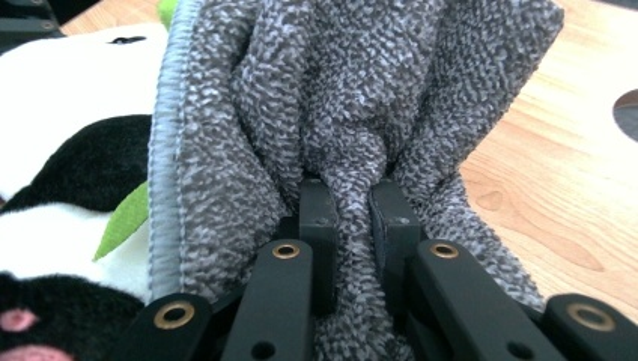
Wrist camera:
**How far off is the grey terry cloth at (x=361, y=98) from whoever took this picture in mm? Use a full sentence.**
The depth of the grey terry cloth at (x=361, y=98) is 84 mm.

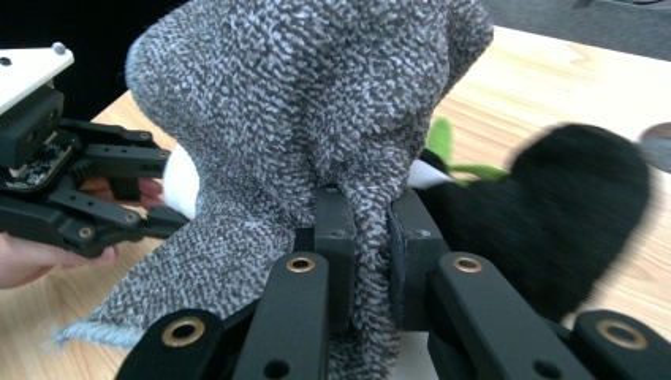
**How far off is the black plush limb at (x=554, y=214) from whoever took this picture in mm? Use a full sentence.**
The depth of the black plush limb at (x=554, y=214) is 113 mm.

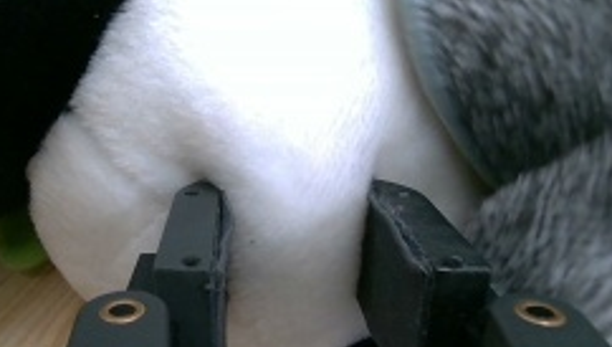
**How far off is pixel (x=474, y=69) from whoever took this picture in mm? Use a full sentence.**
The depth of pixel (x=474, y=69) is 121 mm.

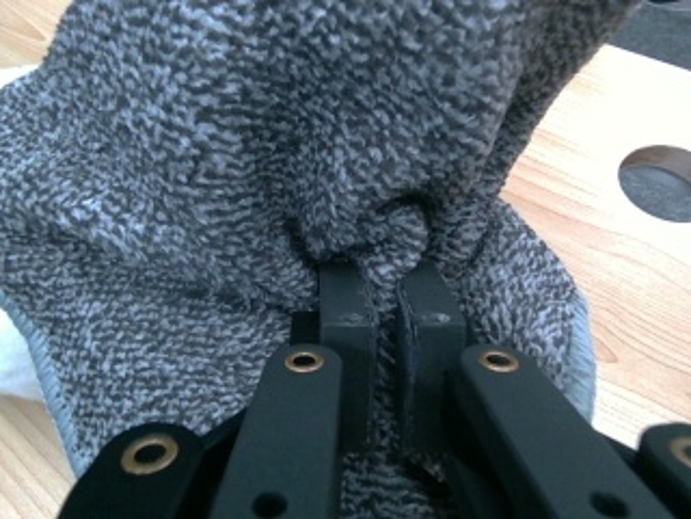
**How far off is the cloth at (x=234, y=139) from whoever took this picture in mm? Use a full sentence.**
The depth of the cloth at (x=234, y=139) is 75 mm.

